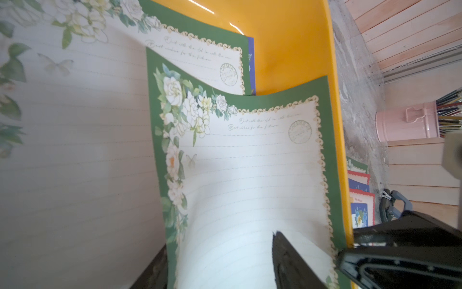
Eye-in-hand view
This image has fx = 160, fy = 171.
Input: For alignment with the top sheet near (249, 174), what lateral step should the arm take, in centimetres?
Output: right 2.0 cm
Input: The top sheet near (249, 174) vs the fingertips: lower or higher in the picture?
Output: higher
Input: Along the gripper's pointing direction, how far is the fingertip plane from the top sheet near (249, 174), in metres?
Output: about 0.054 m
